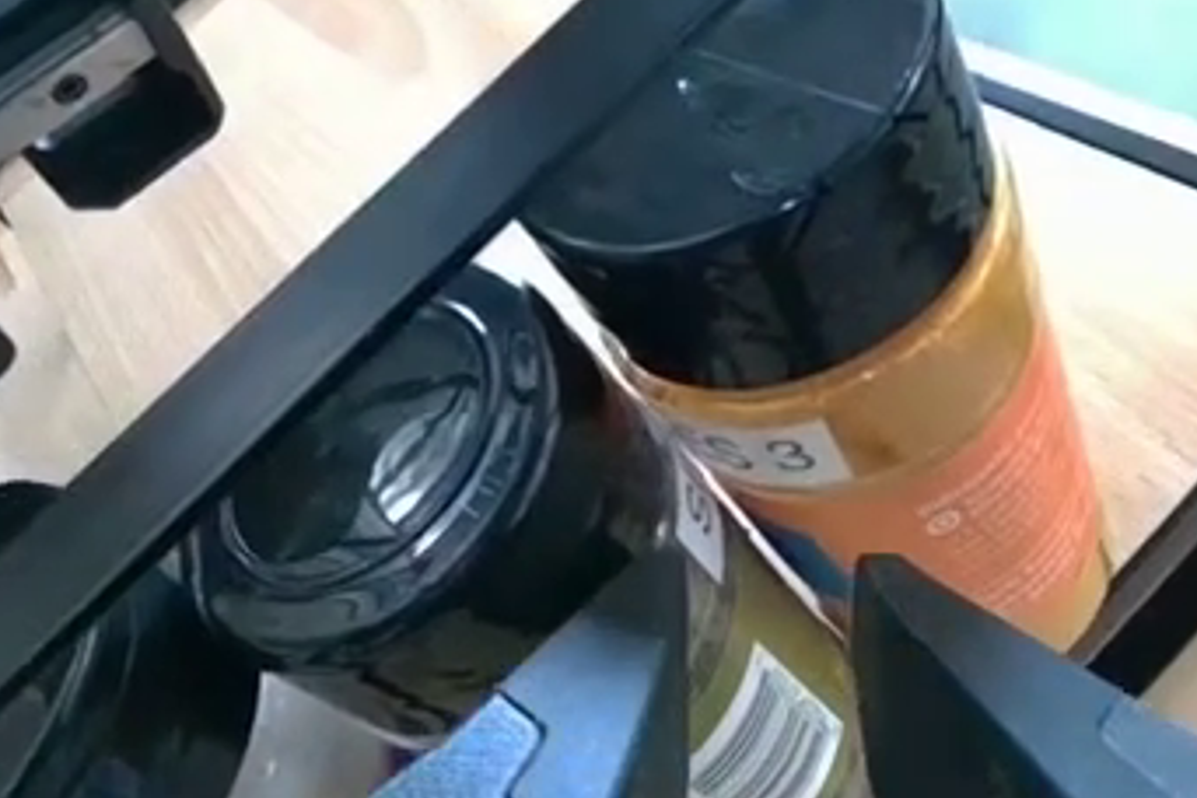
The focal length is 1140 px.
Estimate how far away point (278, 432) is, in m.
0.069
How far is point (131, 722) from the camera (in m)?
0.101
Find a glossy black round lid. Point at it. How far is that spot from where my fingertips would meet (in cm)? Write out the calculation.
Where the fingertips would meet: pixel (778, 596), depth ≈ 10.9 cm
Glossy black round lid: pixel (761, 222), depth ≈ 9.6 cm
Ahead = object depth − fingertip depth = 9.6 − 10.9 = -1.3 cm
Right of the fingertips ≈ -0.3 cm
Down from the fingertips ≈ -3.4 cm
Total distance = √(ahead² + right² + down²) = √((-1.3)² + (-0.3)² + (-3.4)²) = 3.7 cm
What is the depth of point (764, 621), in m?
0.136
